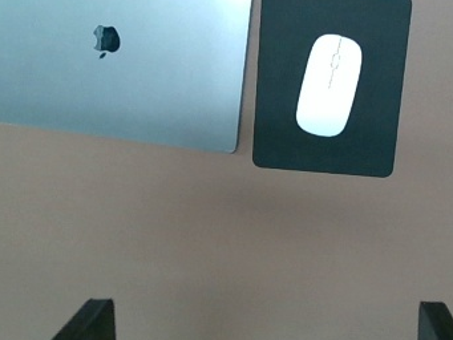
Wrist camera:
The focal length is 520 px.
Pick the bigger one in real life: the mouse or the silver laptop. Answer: The silver laptop.
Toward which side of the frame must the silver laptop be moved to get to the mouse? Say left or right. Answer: Right.
